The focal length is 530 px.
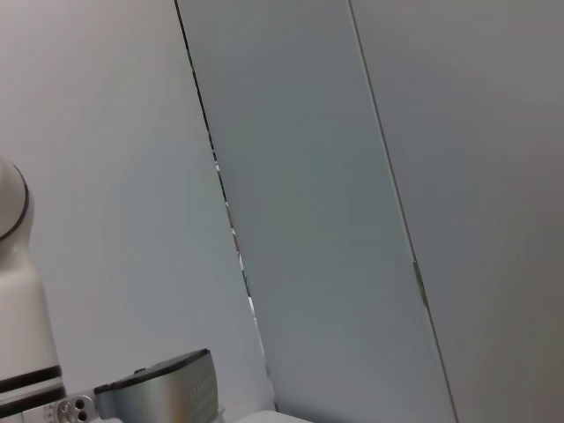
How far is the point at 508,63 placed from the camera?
0.43 m

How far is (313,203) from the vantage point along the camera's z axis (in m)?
0.69

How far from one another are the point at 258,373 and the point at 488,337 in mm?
475

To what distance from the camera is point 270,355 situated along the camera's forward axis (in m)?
0.87

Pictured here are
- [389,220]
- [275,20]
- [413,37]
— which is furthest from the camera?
[275,20]

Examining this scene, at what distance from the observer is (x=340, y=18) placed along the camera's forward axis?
57.9 centimetres

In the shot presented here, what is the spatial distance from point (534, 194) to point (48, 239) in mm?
615

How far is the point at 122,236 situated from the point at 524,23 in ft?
1.97

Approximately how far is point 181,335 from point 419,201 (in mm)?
459

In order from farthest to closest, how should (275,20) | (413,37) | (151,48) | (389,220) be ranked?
1. (151,48)
2. (275,20)
3. (389,220)
4. (413,37)

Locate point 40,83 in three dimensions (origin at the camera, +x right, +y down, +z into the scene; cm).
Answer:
(-35.1, -18.5, 76.7)

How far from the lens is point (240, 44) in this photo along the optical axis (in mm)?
761

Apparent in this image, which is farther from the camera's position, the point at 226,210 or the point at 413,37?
the point at 226,210

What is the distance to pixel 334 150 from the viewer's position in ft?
2.07

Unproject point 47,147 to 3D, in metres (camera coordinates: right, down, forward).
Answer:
(-0.339, -0.092, 0.758)

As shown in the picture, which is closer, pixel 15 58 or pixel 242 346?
pixel 15 58

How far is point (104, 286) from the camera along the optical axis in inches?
30.36

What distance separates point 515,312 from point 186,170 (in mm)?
558

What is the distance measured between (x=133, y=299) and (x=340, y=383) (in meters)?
0.32

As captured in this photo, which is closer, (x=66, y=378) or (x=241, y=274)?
(x=66, y=378)

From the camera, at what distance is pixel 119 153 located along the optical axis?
2.656 ft

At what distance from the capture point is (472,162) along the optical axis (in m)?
0.47

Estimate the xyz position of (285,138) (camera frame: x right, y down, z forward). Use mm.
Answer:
(-3, -99, 710)
